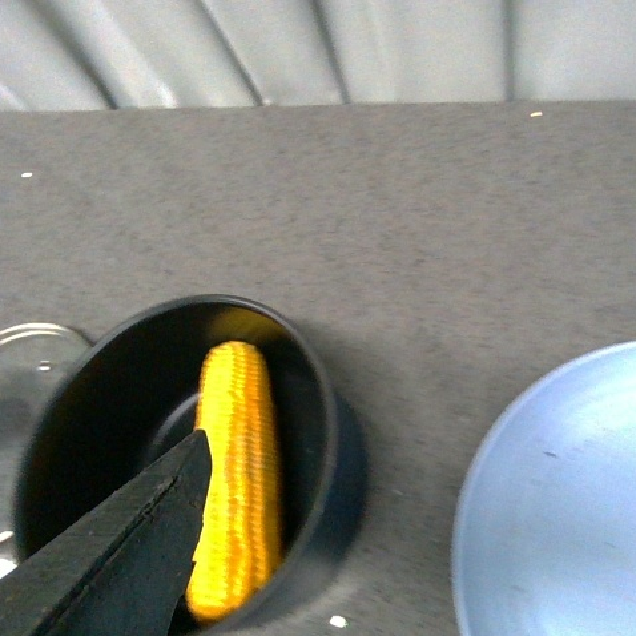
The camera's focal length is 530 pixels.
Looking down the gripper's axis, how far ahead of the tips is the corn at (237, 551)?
Around 84 millimetres
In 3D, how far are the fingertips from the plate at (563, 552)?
Around 204 millimetres
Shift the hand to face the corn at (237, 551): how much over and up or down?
Left: 72 millimetres, down: 145 millimetres
